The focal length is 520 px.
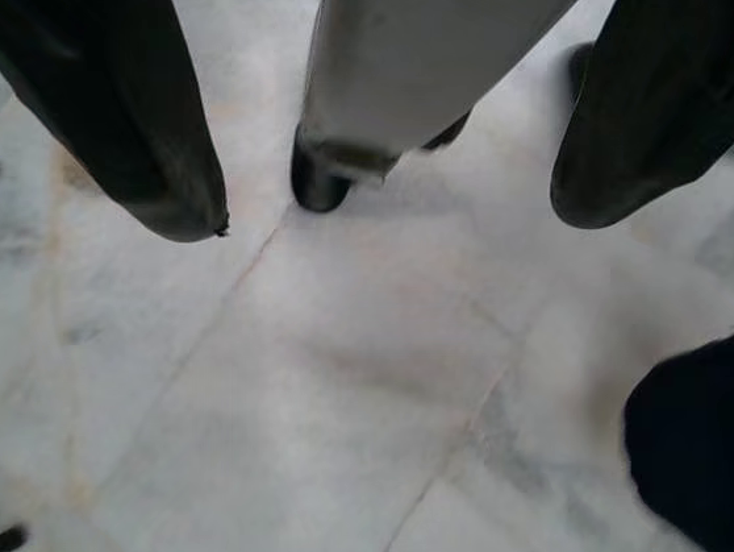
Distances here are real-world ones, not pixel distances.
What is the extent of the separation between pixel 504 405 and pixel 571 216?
1.775 feet

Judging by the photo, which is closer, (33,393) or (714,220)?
(33,393)

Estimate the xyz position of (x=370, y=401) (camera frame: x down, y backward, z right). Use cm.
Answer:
(13.8, -58.7, 0.4)

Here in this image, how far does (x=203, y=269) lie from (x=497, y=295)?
13.03 inches

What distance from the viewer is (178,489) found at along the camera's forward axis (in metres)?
0.56

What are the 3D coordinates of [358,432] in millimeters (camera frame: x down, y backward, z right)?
(173, -585, -10)

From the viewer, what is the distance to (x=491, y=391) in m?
0.61

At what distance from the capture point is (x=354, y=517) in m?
0.58

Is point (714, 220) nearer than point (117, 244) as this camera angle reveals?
No

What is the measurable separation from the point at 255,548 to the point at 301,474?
0.09m

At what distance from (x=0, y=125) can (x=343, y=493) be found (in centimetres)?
54.2

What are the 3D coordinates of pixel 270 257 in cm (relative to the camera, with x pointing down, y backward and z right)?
(-2.1, -57.3, -10.5)

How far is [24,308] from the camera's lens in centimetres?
54.6

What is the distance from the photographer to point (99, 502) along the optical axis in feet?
1.81

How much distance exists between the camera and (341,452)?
0.58 metres

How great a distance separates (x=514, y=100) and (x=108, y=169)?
0.60 meters

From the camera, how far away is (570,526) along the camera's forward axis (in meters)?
0.62

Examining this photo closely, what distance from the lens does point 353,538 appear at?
58.4 centimetres

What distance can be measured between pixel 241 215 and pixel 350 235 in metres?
0.12

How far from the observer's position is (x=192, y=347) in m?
0.56
